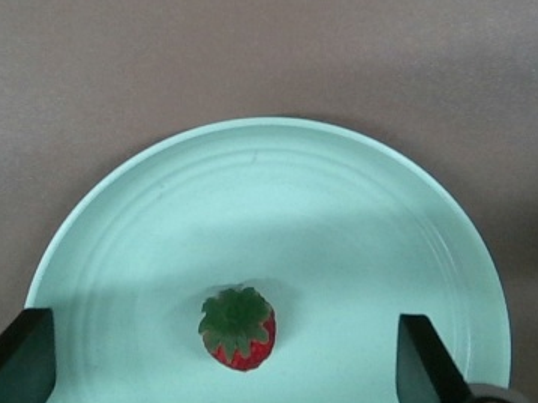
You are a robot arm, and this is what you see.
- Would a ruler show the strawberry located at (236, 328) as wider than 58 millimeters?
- Nope
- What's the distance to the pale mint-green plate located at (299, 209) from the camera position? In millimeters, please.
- 252 millimeters
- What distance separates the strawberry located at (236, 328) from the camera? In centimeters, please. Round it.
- 23 centimeters
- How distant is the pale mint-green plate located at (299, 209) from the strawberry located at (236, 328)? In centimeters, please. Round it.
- 6 centimeters
